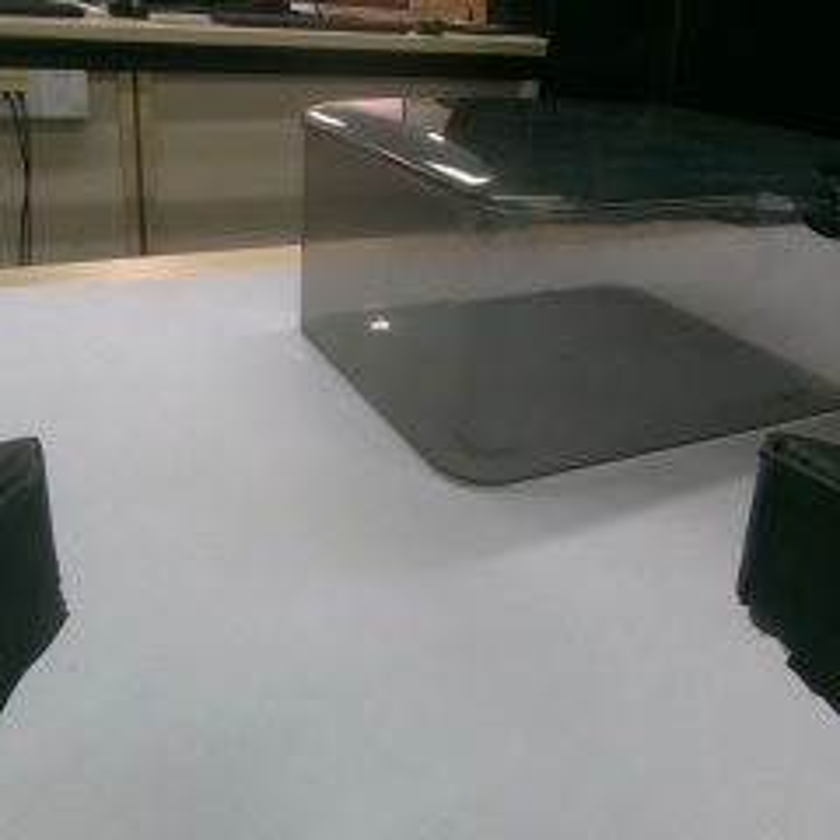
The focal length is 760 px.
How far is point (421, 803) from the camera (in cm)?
16.5
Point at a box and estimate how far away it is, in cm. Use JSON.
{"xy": [582, 306], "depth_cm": 24.3}
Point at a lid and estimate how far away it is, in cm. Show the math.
Position in the image: (565, 159)
Endpoints: (349, 146), (814, 174)
Apparent span = √((814 - 349)² + (174 - 146)²) = 466 px
True span ≈ 16.7 cm
Distance = focal length × true span / apparent span = 760 × 16.7 / 466 = 27.2 cm
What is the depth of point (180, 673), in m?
0.192
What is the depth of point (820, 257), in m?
0.276
